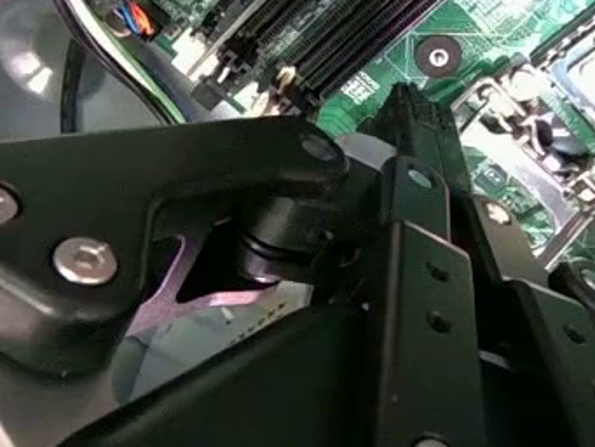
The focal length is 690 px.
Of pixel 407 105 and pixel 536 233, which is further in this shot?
pixel 536 233

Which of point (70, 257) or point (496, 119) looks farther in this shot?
point (496, 119)

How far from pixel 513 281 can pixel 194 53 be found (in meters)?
0.087

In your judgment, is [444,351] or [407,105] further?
[407,105]

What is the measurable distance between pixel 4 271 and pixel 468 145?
5.22 inches

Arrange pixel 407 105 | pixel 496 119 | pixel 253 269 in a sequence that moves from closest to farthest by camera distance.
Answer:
pixel 253 269
pixel 407 105
pixel 496 119

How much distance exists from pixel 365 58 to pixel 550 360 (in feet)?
0.332

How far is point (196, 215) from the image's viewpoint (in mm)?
99

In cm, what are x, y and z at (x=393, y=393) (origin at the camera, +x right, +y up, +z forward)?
(1.0, -1.7, 7.0)

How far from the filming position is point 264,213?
0.357 feet

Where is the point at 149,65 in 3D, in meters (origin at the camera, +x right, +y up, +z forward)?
(-0.039, 0.042, 0.186)

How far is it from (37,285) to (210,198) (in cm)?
3.1

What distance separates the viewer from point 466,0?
0.527 ft

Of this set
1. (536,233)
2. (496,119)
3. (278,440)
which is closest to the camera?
(278,440)

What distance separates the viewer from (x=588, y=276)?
0.119 m

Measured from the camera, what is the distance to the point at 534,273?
114mm

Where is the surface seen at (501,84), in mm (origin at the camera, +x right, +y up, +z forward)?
(52, 35, 169)

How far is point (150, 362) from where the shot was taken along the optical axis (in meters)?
0.240

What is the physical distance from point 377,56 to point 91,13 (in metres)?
0.070

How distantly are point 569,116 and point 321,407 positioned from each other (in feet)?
0.429

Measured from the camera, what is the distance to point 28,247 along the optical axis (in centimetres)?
7.4

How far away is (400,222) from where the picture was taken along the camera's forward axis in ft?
0.326

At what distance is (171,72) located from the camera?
19.0 centimetres
